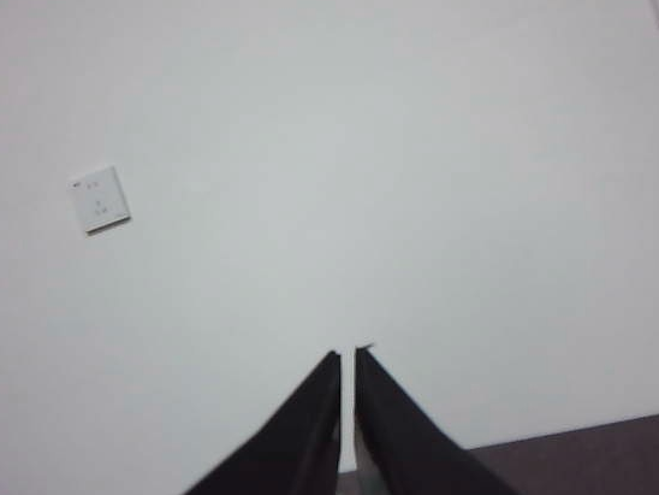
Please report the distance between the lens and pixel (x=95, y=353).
36.1 inches

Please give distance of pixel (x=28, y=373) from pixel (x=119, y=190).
14.3 inches

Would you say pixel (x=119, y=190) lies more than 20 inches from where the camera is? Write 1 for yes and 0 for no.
1

